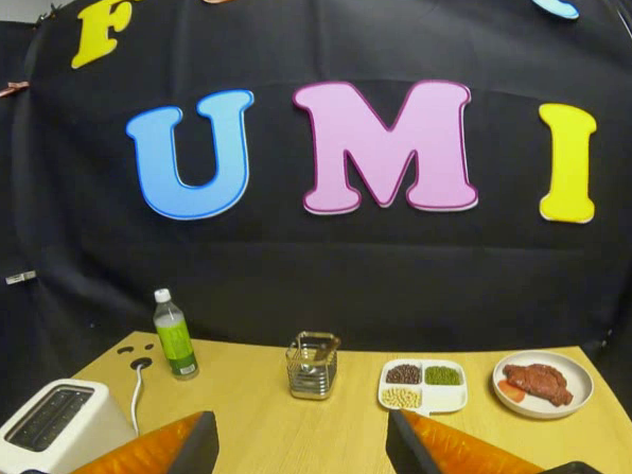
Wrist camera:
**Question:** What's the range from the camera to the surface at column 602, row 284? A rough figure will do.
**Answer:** 61 cm

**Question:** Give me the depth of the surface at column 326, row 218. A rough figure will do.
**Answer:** 70 cm

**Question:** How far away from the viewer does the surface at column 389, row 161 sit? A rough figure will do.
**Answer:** 65 cm

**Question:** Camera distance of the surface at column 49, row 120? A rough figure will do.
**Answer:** 77 cm

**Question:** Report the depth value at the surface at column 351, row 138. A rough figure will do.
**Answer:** 65 cm

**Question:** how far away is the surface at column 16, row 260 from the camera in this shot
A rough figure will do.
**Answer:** 77 cm

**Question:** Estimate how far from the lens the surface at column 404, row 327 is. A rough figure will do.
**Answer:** 72 cm

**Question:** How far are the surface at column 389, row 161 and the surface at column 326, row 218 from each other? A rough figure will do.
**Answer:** 18 cm

